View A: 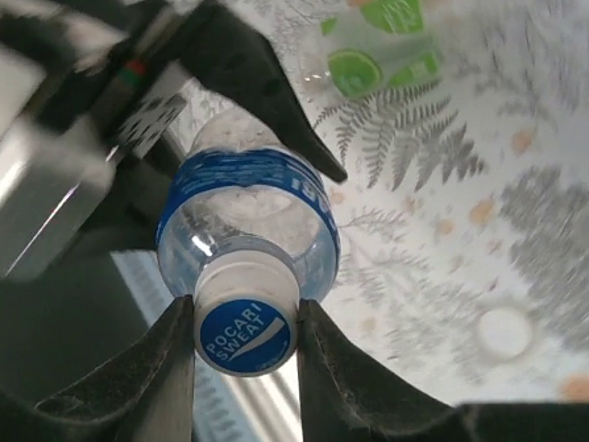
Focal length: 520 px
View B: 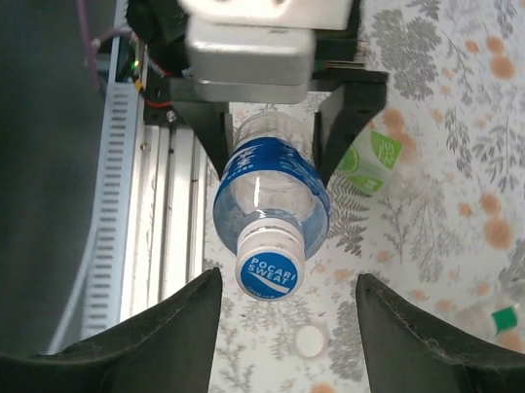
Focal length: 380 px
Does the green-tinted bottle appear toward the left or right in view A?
right
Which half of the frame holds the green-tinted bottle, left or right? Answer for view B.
right
